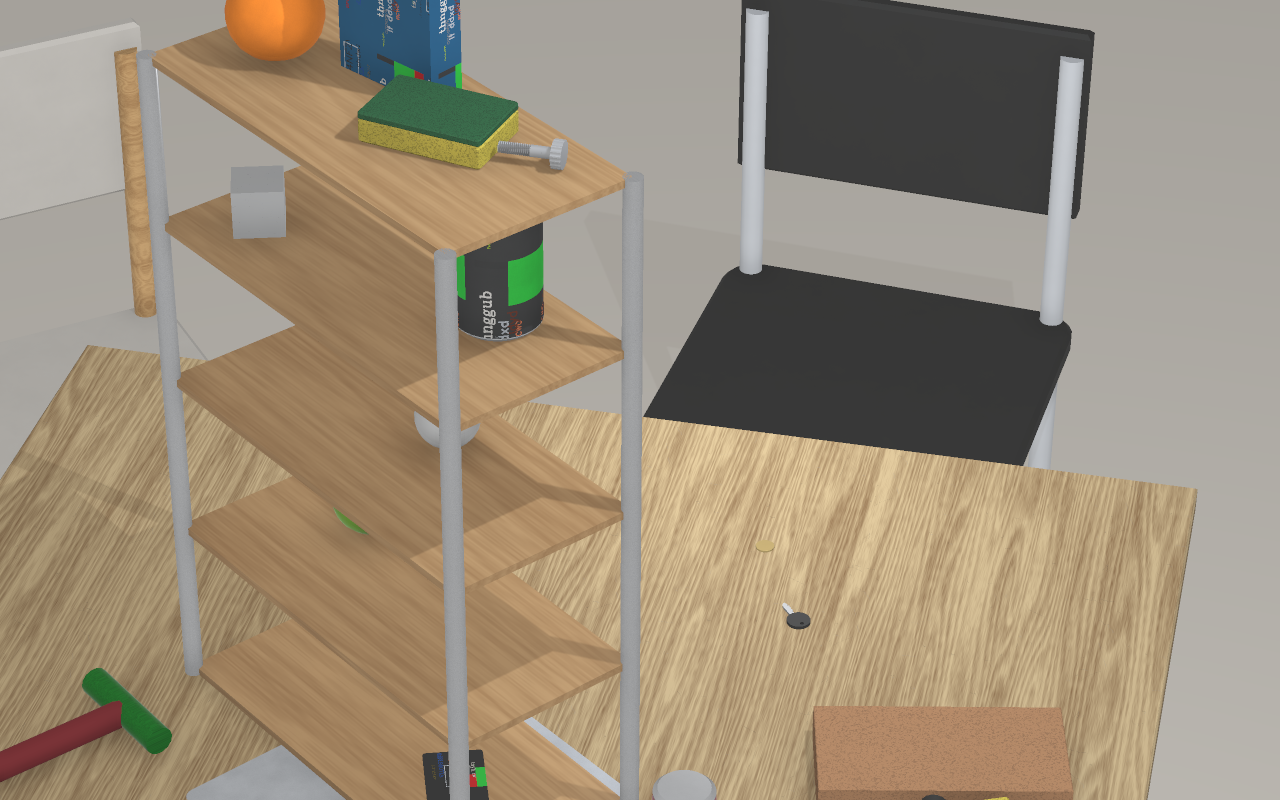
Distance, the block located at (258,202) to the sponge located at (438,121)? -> 0.8 ft
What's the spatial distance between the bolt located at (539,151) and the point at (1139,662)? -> 2.9 ft
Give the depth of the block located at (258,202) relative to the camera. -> 9.9 ft
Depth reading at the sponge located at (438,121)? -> 9.3 ft
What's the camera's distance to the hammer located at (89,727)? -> 10.6 ft
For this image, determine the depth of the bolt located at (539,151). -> 9.3 ft
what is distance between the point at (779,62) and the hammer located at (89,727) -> 4.8 ft
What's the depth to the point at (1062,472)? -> 11.9 ft
